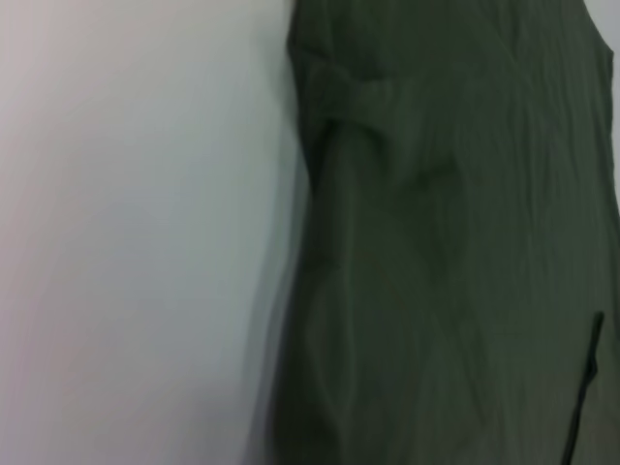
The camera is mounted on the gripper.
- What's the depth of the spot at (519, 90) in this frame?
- Approximately 450 millimeters
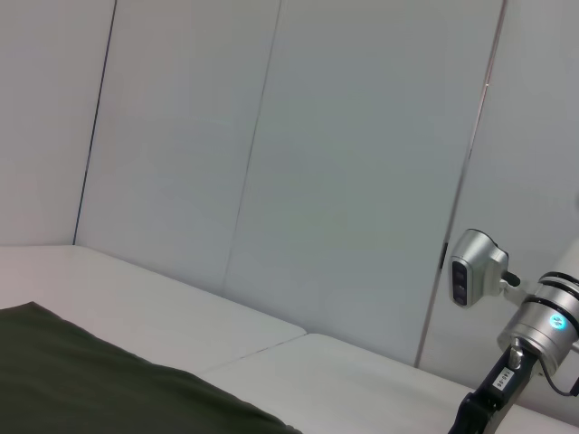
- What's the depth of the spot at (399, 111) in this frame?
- Approximately 900 millimeters
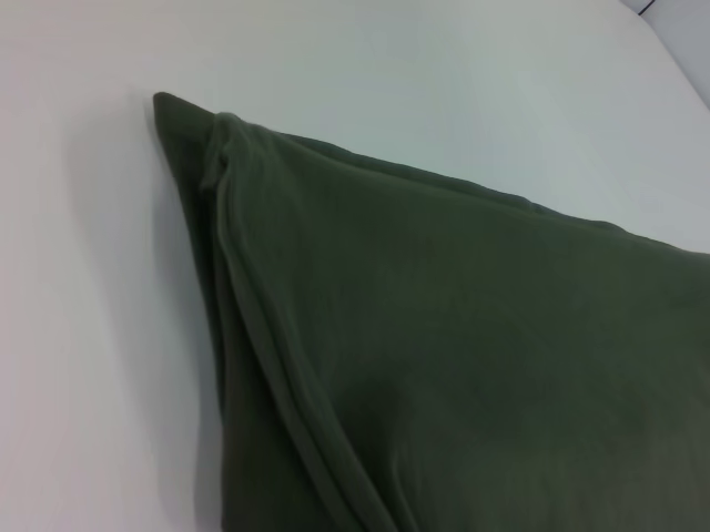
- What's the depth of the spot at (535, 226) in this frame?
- Approximately 420 millimeters
